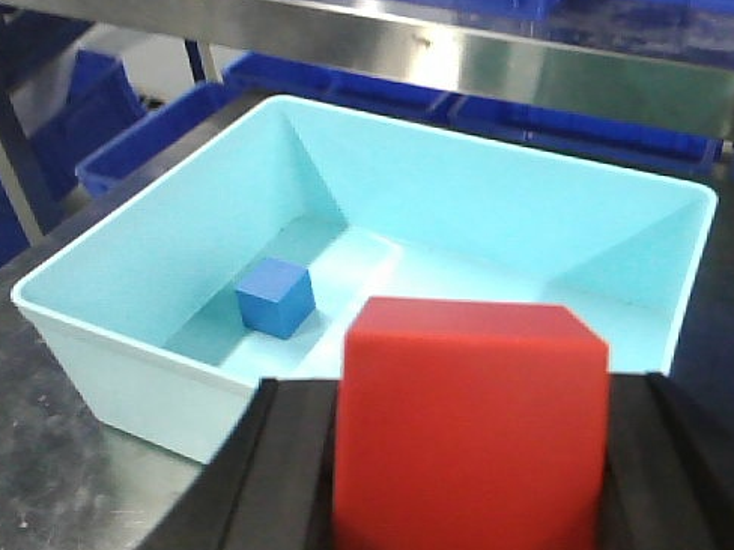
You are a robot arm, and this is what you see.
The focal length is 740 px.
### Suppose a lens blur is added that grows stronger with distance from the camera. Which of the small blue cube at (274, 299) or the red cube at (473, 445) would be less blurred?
the red cube

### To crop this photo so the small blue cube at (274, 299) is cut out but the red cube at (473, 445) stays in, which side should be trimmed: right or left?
left

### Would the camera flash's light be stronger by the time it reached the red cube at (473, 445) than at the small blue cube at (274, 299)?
yes

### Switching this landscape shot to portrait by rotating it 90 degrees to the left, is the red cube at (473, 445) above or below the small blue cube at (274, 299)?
above

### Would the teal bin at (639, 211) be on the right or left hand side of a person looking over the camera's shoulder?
right

